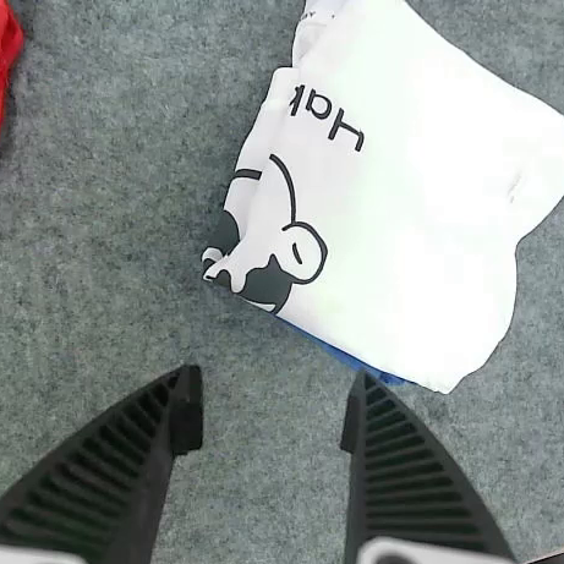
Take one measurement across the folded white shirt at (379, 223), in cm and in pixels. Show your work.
Real size ≈ 15.5 cm
Edge pixels: (326, 344), (458, 49)
Apparent size = √((458 − 326)² + (344 − 49)²) = 323 px
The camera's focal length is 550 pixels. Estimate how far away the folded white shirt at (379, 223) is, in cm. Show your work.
Distance from the camera = focal length × real size ÷ apparent size = 550 × 15.5 ÷ 323 = 26.4 cm
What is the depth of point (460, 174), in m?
0.262
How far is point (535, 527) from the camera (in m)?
0.329
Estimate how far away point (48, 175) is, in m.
0.266
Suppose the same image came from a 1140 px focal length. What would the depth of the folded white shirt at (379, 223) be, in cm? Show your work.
Distance from the camera = focal length × real size ÷ apparent size = 1140 × 15.5 ÷ 323 = 54.7 cm
